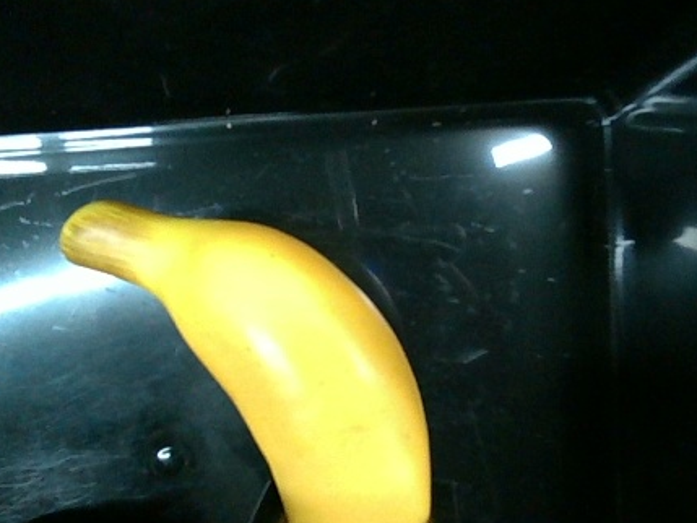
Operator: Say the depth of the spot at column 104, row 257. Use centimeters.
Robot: 15.2 cm
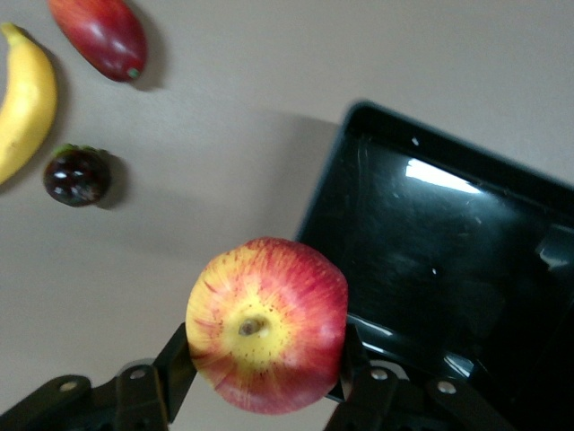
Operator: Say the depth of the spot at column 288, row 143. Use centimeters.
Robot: 36.7 cm
